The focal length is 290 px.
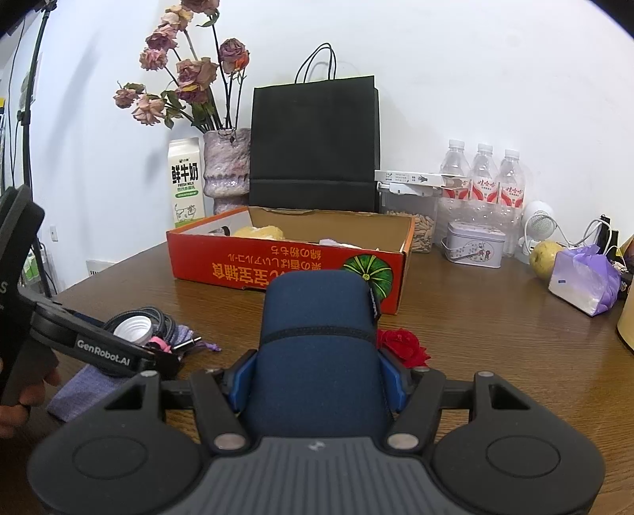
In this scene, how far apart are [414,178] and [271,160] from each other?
274 millimetres

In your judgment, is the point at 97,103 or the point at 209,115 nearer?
the point at 209,115

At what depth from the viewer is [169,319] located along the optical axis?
0.25 metres

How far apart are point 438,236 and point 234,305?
0.41 meters

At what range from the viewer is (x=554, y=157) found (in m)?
0.44

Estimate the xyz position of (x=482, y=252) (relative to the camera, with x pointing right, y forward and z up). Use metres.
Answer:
(0.288, 0.456, 0.058)

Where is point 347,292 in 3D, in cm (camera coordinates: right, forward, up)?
(1.5, 15.4, -0.4)

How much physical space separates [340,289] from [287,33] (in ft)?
2.30

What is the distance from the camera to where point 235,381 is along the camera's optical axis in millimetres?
96

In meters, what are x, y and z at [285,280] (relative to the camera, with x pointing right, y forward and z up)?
(-0.018, 0.166, 0.003)

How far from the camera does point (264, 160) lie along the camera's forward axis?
54.1 centimetres

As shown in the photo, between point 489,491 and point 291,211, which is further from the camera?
point 291,211

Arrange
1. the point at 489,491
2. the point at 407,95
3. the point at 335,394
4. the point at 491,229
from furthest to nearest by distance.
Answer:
1. the point at 407,95
2. the point at 491,229
3. the point at 335,394
4. the point at 489,491

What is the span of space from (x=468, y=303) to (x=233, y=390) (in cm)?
32.6

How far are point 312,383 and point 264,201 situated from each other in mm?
517

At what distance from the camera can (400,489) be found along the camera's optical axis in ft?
0.14

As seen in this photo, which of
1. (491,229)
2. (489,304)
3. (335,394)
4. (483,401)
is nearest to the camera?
(483,401)

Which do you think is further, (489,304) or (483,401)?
(489,304)

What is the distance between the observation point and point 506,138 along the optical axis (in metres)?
0.47

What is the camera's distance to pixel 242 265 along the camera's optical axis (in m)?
0.35

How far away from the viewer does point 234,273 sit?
0.36 metres

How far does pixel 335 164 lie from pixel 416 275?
24.6cm

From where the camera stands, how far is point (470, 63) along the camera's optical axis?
427 mm
